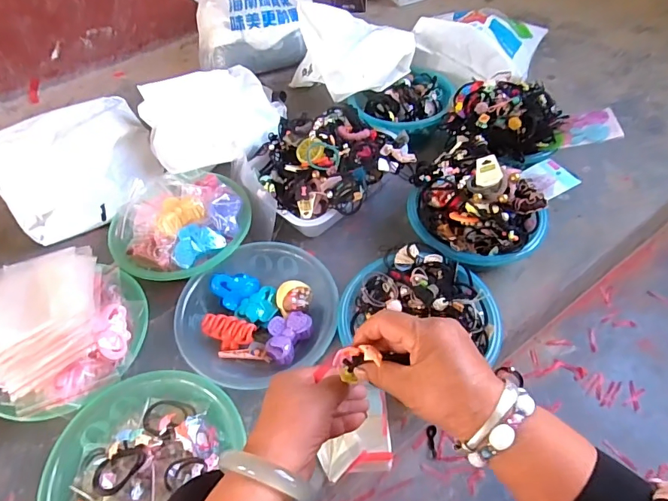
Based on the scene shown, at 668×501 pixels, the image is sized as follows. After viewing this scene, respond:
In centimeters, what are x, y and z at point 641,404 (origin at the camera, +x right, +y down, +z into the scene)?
(56.7, 28.4, 81.5)

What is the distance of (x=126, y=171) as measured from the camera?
35.84 inches

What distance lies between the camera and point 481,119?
811 millimetres

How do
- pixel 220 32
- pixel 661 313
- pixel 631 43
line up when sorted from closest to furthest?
pixel 661 313 < pixel 220 32 < pixel 631 43

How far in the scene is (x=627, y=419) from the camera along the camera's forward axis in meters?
0.802

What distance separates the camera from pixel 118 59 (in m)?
1.223

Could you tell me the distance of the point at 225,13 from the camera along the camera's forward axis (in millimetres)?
1083

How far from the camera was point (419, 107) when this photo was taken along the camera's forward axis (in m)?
0.955

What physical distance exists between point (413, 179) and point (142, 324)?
511 millimetres

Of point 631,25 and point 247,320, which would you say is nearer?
point 247,320

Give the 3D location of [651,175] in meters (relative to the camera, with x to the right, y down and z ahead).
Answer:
(0.649, -0.153, 0.901)

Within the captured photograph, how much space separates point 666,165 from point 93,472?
45.29 inches

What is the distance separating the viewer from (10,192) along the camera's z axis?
2.676ft

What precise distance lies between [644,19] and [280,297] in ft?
4.326

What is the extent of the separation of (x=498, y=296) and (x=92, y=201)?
0.784m

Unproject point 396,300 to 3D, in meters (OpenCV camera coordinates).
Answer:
(0.088, 0.070, 0.621)

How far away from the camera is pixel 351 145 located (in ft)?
2.629

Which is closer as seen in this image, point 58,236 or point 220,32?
point 58,236

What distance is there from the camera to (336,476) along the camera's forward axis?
1.879 ft

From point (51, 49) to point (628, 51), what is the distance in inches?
59.69

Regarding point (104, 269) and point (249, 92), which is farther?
point (249, 92)

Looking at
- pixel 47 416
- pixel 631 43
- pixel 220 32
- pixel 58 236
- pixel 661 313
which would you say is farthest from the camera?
pixel 631 43

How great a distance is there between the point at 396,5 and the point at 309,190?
3.162 ft
